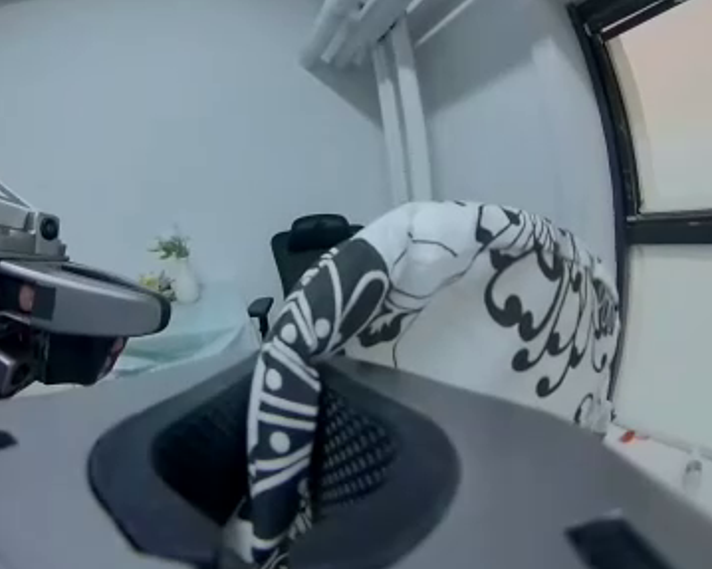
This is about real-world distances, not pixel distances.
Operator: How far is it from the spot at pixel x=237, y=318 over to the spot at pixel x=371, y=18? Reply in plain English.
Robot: The estimated distance from the spot at pixel x=371, y=18 to the spot at pixel x=237, y=318 is 58.5 inches.
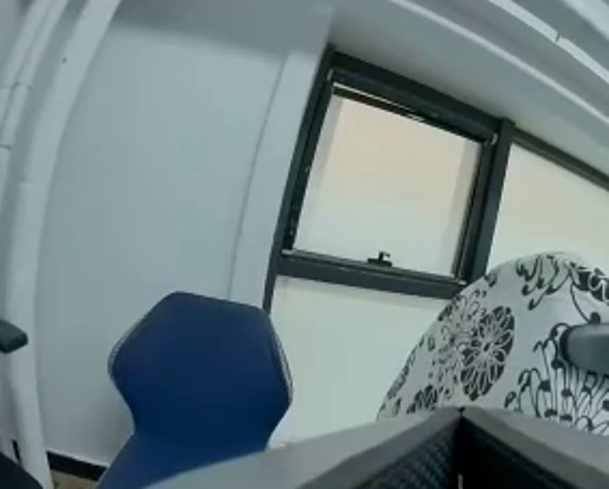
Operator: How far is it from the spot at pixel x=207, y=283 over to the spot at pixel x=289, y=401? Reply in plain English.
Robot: The estimated distance from the spot at pixel x=289, y=401 to the spot at pixel x=207, y=283 is 17.9 inches.
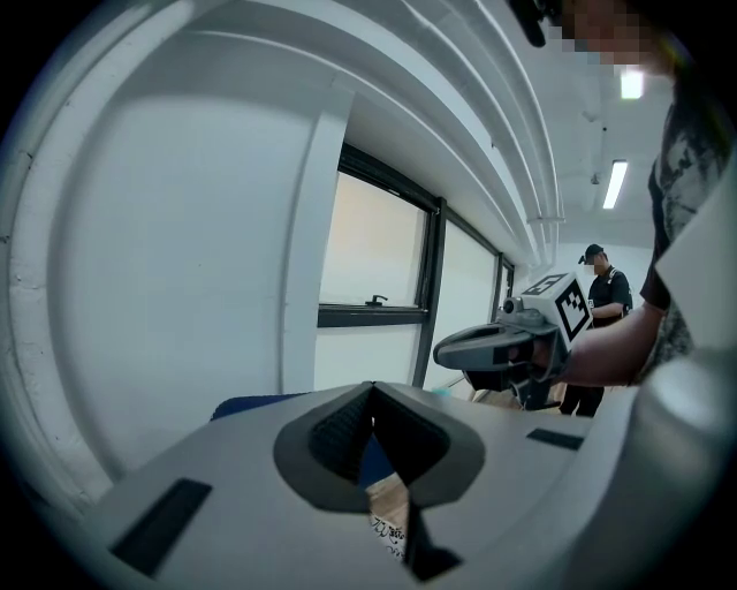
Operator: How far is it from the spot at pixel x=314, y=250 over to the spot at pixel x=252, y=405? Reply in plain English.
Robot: The estimated distance from the spot at pixel x=252, y=405 to the spot at pixel x=314, y=250 is 15.2 inches.
